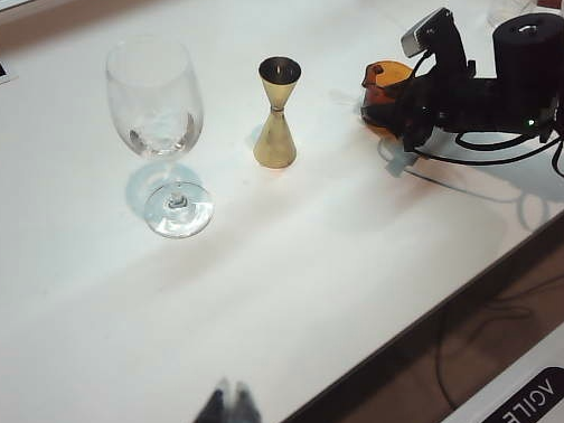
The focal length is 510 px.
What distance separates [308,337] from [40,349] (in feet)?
0.807

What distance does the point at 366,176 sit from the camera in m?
0.598

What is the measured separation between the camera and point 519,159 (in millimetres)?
570

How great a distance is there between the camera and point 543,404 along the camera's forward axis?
1.433 feet

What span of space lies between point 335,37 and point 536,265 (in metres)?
0.685

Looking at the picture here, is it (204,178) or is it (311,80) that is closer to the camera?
(204,178)

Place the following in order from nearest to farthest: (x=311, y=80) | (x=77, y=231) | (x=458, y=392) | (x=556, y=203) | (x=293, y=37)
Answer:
(x=77, y=231) < (x=556, y=203) < (x=311, y=80) < (x=293, y=37) < (x=458, y=392)

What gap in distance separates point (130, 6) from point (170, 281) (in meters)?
0.474

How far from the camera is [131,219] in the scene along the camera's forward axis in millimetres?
551

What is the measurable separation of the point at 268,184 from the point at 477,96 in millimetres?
242

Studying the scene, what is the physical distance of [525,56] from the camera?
1.496 ft

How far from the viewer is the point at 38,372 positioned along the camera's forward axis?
45.5 cm

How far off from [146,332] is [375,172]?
0.313 m

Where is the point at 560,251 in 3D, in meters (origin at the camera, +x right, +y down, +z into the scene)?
(0.600, 0.086, 1.107)

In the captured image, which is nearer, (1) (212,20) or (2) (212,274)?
(2) (212,274)

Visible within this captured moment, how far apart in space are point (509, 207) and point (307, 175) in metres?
0.232

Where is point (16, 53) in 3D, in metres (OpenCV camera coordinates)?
(-0.364, -0.217, 0.696)

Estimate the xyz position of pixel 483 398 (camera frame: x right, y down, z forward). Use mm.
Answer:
(176, 163, 448)

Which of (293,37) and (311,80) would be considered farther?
(293,37)

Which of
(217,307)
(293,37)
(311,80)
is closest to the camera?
(217,307)

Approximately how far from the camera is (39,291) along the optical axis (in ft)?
1.637

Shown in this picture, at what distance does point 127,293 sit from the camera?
1.647 feet

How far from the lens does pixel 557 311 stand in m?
1.028
